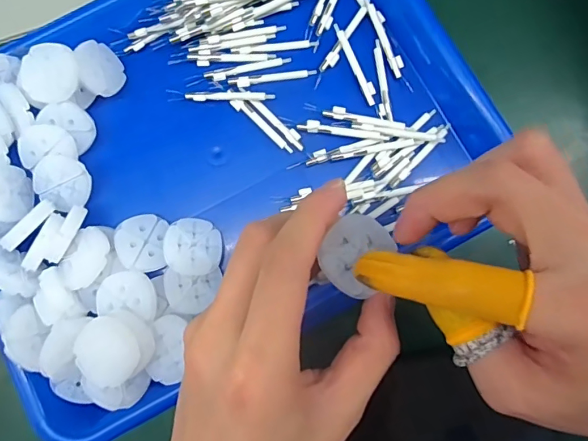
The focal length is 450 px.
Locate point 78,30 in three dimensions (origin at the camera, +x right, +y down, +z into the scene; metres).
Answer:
(-0.141, -0.124, 0.278)

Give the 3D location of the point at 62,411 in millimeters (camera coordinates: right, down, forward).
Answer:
(-134, 109, 260)

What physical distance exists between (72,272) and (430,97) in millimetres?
254

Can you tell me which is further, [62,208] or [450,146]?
[450,146]

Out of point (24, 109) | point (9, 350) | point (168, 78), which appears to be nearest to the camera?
point (9, 350)

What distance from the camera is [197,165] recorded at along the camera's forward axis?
29.3 cm

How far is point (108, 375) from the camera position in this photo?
24.7 cm

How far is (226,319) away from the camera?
177mm

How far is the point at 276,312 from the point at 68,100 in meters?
0.200

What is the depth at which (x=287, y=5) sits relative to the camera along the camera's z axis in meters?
0.302

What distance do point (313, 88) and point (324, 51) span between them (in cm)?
2.7

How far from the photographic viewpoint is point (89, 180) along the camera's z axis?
27.6 centimetres

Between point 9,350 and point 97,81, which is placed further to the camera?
point 97,81

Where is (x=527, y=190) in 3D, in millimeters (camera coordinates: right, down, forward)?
(80, -11, 164)

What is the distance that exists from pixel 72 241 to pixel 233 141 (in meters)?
0.117

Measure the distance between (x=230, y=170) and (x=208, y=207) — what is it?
0.092ft

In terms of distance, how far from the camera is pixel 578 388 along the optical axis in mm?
171

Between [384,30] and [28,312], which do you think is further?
[384,30]

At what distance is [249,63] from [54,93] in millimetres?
126

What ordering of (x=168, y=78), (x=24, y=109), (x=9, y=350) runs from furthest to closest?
(x=168, y=78) → (x=24, y=109) → (x=9, y=350)

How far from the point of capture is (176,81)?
29.6 centimetres

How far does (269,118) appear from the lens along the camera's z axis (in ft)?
0.973

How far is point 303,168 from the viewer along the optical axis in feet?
0.976
